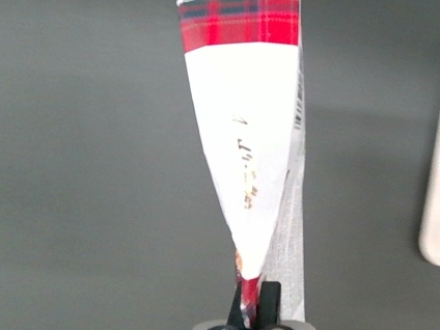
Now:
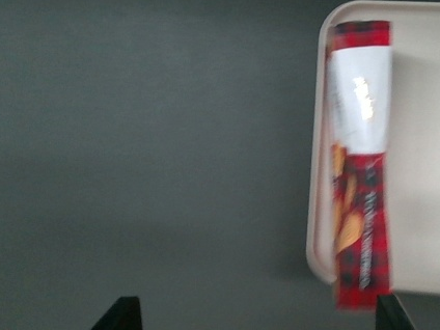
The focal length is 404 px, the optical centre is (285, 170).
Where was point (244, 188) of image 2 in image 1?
[375, 192]
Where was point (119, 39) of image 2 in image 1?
hidden
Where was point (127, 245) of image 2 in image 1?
hidden
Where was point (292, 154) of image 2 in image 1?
[417, 166]
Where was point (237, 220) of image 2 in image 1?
[367, 218]
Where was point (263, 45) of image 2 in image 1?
[402, 78]
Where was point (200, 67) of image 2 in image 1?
[348, 94]
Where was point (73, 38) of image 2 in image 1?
hidden
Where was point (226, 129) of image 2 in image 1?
[365, 145]
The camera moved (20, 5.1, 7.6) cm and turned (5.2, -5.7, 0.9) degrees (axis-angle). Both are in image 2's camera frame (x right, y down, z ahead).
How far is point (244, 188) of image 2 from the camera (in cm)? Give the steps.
Same point in image 1: (375, 192)
Lens distortion: small
Corrected for the turn = (375, 192) rotated by (-5.2, 5.7, -0.9) degrees = (420, 228)
Parallax in x = 420 - 244 = 176 px
Pixels from centre = 420 - 285 = 135 px
Depth = (focal length * move right - pixels from centre * move ahead) / parallax = (404 * 20 - 135 * 7.6) / 176 = (8080 - 1026) / 176 = 7054 / 176 = 40.1 cm
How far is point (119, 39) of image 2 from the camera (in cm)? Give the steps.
Same point in image 1: hidden, so can't triangulate
Depth ~ 39.4 cm
